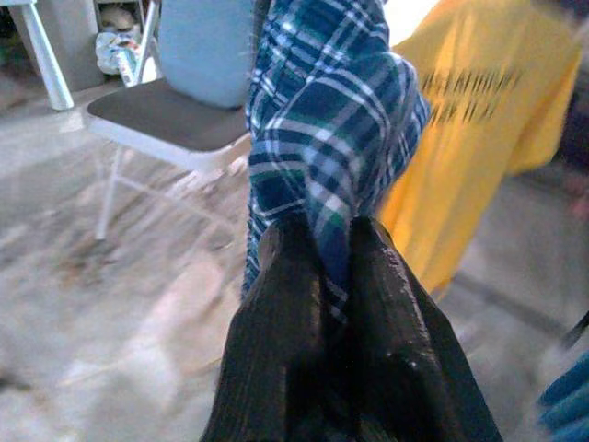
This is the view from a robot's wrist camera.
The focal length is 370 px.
(1) Find the depth of the spot at pixel <381, 272>. (Unit: cm) Reply in plain English.
Solution: Around 6 centimetres.
(2) What is the depth value of the spot at pixel <301, 260>? (Unit: cm) Reply in plain English.
Solution: It's roughly 7 centimetres from the lens.
(3) Along the viewing direction, how far away is the spot at pixel <71, 370>? (Unit: cm) Reply in plain English.
Solution: Estimated at 82 centimetres.
(4) what's the real distance the spot at pixel <71, 370> to the spot at pixel <61, 267>
(Unit: cm) Reply in plain English.
Solution: They're about 30 centimetres apart.
(5) For this image, determine the depth of the spot at pixel <61, 267>. (Unit: cm) Reply in plain English.
Solution: 99 centimetres.
